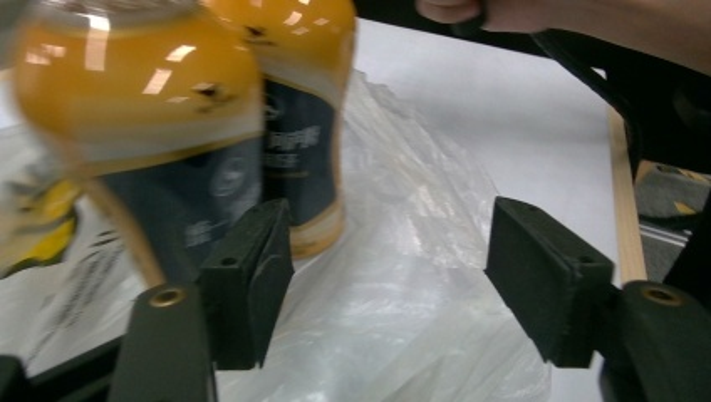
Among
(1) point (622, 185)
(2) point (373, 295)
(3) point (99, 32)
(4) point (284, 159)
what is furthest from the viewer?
(1) point (622, 185)

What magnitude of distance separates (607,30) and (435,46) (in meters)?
0.225

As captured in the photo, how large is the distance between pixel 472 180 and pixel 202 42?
221mm

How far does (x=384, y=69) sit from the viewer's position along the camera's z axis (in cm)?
38.5

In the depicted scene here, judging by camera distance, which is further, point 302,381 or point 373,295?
point 373,295

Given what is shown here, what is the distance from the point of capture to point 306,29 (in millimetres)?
124

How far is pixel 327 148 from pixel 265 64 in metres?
0.050

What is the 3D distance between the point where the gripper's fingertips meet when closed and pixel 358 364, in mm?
92

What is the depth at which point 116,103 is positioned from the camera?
7.9cm

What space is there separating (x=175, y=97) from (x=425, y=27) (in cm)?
47.8

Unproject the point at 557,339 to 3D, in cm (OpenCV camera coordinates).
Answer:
(4.0, 2.8, 7.2)

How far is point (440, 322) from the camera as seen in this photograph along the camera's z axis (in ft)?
0.621

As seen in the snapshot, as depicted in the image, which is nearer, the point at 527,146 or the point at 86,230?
the point at 86,230

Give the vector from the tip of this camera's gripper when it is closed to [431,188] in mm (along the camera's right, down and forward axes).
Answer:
(45, -17, 148)

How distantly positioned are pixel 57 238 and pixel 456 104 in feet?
1.043

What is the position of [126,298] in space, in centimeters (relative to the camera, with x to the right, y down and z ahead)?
(-11.6, 4.9, 18.2)

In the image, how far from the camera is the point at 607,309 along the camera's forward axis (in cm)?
6.7

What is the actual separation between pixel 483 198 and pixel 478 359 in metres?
0.117

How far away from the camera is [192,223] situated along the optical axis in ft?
0.355

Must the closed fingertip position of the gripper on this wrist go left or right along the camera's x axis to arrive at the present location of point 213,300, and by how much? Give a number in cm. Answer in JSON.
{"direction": "left", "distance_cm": 3.7}

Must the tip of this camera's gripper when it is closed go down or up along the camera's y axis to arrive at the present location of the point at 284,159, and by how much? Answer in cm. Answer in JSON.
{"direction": "up", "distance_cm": 2.5}

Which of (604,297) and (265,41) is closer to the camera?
(604,297)

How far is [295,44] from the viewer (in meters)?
0.124

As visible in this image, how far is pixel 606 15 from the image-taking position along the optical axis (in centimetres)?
23.3

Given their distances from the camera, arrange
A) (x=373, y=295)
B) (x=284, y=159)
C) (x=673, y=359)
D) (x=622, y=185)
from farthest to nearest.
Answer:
(x=622, y=185) > (x=373, y=295) > (x=284, y=159) > (x=673, y=359)

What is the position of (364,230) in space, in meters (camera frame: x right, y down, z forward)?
(0.006, 0.018, 0.229)

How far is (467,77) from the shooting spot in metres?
0.386
